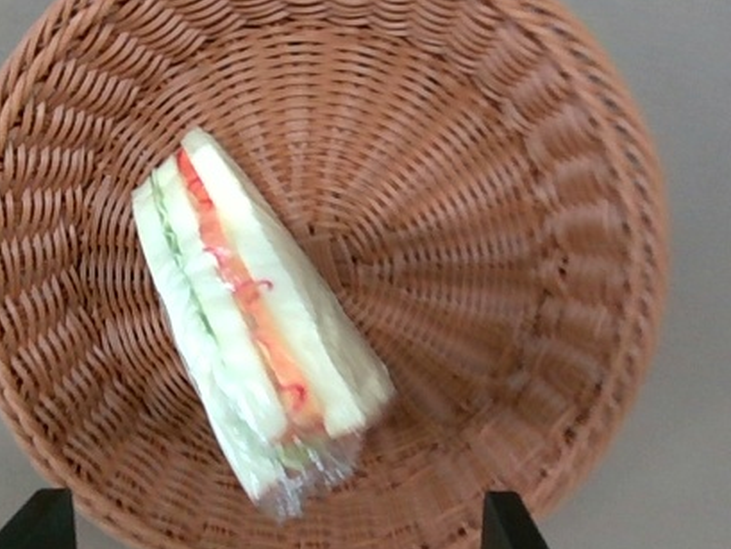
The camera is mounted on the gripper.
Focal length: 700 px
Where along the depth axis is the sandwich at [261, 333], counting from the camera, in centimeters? Maybe 24.1 centimeters.
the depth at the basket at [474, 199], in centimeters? The depth is 32.0 centimeters.
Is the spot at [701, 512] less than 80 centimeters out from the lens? Yes
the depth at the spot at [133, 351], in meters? Estimated at 0.333 meters.
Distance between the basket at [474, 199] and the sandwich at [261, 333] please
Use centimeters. Around 12.9 centimeters.
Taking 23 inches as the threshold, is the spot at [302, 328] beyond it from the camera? No
